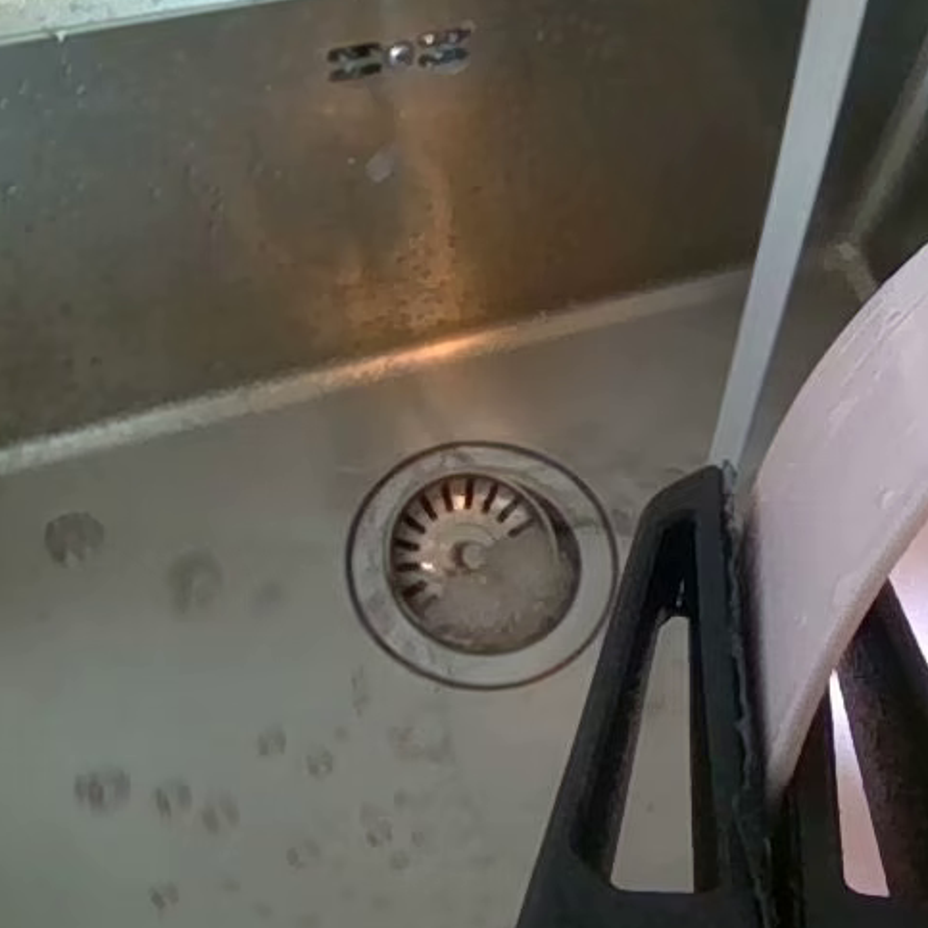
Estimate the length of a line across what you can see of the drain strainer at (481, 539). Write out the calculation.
Physical span ≈ 10.9 cm
Edges: (481, 444), (481, 686)
Apparent span = 686 - 444 = 242 px
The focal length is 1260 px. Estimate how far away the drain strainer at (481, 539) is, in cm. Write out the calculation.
Depth = focal length × physical span / apparent span = 1260 × 10.9 / 242 = 56.8 cm
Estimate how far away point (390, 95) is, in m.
0.428
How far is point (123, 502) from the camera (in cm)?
52.1
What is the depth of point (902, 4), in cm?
47.5
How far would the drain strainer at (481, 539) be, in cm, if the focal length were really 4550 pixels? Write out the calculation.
Depth = focal length × physical span / apparent span = 4550 × 10.9 / 242 = 204.9 cm
